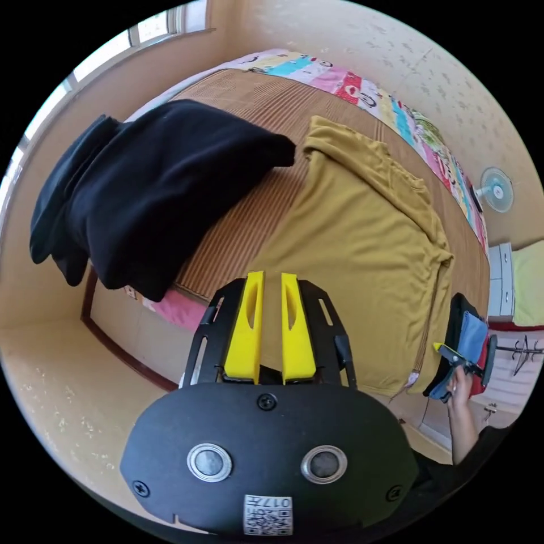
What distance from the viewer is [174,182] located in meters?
0.173

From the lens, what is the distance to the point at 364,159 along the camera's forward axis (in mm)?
322

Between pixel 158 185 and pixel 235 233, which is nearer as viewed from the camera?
pixel 158 185

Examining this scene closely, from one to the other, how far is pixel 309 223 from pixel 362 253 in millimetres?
122

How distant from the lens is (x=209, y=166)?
182 millimetres

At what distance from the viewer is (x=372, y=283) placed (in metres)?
0.286

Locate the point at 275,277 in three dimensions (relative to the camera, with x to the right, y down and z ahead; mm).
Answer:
(1, 0, 258)

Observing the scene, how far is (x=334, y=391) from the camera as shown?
0.048 m

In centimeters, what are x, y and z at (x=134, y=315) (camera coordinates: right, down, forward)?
(-98.7, 26.9, 84.9)

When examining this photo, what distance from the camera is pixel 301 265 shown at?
0.267 metres

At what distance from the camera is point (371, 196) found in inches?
12.24

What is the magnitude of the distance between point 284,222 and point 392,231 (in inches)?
10.55

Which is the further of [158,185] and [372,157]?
[372,157]

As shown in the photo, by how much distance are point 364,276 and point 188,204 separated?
331 millimetres

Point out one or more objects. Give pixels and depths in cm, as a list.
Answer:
- striped mat [249, 227]: 27.3 cm
- khaki long sleeve [362, 249]: 28.9 cm

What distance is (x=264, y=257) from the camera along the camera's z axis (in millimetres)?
260

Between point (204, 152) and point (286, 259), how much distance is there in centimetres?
21.2
